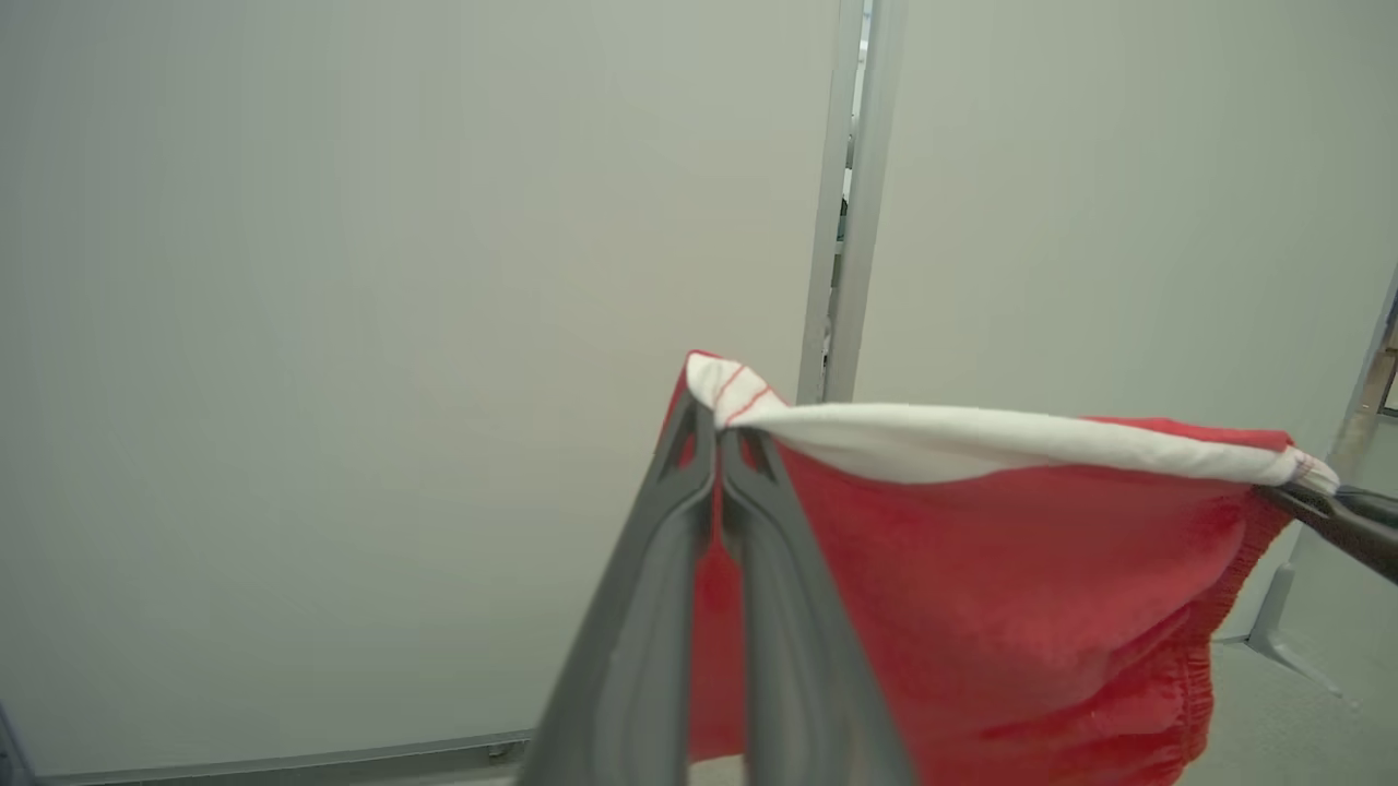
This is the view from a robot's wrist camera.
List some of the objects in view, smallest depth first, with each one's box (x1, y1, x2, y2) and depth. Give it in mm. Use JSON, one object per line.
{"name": "white partition panel", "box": [0, 0, 838, 776], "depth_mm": 559}
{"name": "white partition panel", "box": [851, 0, 1398, 455], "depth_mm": 708}

